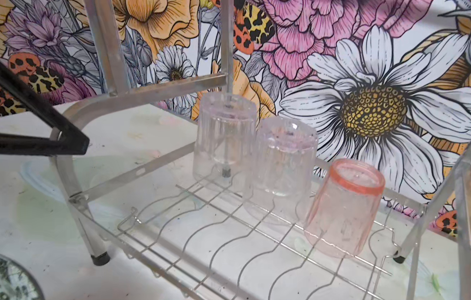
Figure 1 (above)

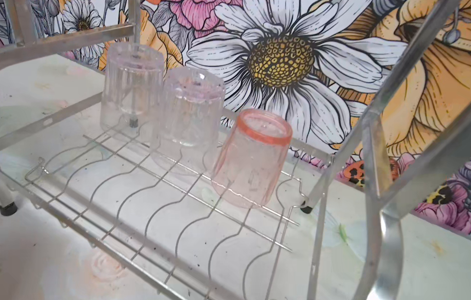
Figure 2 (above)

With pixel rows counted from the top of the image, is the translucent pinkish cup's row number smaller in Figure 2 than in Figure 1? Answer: yes
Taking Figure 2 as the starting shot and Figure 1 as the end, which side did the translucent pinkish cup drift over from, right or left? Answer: left
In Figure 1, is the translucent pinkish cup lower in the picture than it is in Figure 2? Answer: yes
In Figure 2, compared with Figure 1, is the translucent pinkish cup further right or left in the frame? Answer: left
